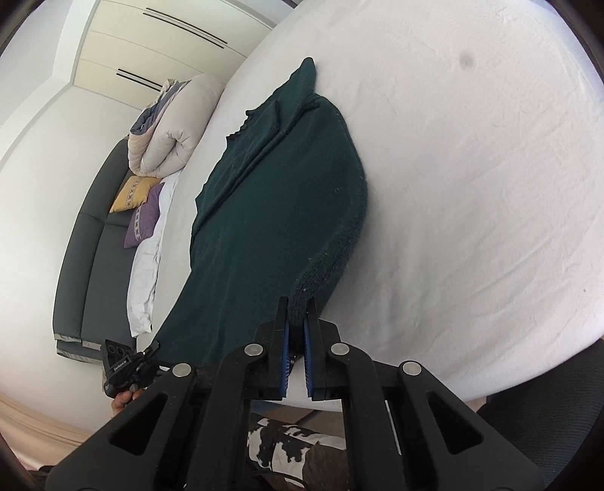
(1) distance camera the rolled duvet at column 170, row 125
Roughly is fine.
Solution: It's roughly 104 centimeters from the lens.
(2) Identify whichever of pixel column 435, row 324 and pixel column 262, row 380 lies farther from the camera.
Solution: Pixel column 435, row 324, I'd say.
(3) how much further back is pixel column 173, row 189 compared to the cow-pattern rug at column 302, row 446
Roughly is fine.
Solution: Around 104 centimeters deeper.
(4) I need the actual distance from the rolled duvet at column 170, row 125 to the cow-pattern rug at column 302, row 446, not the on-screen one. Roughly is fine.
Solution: It comes to 145 centimeters.
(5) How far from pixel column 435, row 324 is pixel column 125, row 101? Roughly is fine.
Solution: ~312 centimeters
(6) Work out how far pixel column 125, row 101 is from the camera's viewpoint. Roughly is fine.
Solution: Looks like 173 centimeters.
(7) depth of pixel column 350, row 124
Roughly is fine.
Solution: Its depth is about 25 centimeters.
